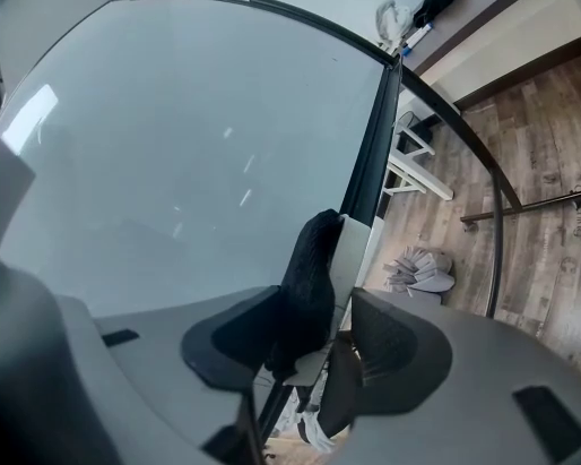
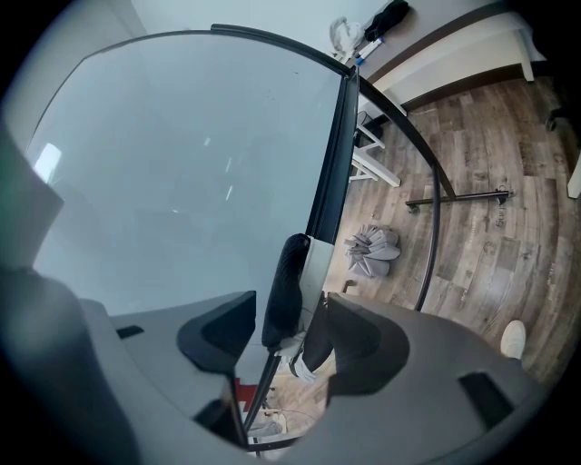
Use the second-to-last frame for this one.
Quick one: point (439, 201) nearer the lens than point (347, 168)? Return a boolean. false
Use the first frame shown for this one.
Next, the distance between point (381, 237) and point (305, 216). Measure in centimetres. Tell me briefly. The real-world distance between point (381, 237) and point (305, 216) is approximately 135.4 cm.
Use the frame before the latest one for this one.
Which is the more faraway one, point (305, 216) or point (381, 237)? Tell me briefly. Looking at point (305, 216) and point (381, 237), the one further back is point (381, 237).
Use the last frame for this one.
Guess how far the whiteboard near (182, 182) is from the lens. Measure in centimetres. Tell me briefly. The whiteboard near (182, 182) lies at roughly 12.4 cm from the camera.
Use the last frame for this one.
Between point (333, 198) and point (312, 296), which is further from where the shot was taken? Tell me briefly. Of point (312, 296) and point (333, 198), the one farther from the camera is point (333, 198).
